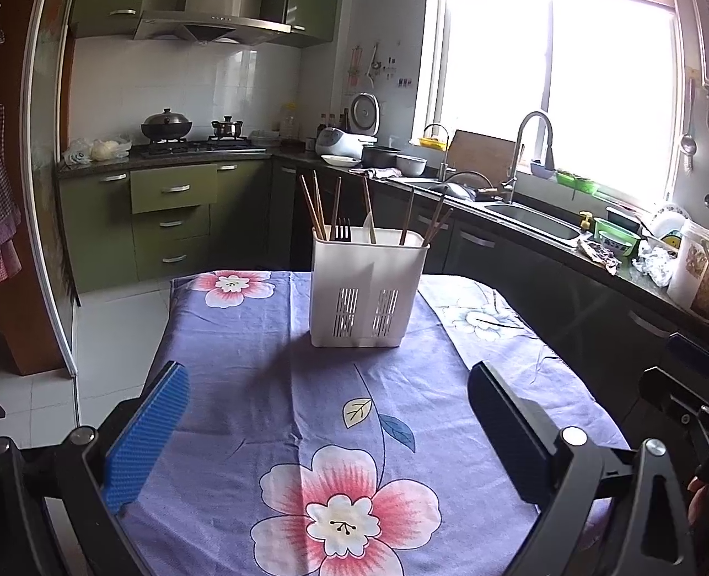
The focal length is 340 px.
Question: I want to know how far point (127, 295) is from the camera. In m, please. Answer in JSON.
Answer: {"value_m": 1.66}

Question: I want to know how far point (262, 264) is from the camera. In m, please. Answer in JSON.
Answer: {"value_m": 2.19}

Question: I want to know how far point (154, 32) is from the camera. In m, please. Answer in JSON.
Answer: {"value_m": 1.32}

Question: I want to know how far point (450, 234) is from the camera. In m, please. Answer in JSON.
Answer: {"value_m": 1.11}

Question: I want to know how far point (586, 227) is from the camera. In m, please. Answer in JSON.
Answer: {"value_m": 1.09}

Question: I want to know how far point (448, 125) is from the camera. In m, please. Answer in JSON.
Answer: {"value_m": 1.73}

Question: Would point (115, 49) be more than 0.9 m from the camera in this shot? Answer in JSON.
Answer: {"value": true}

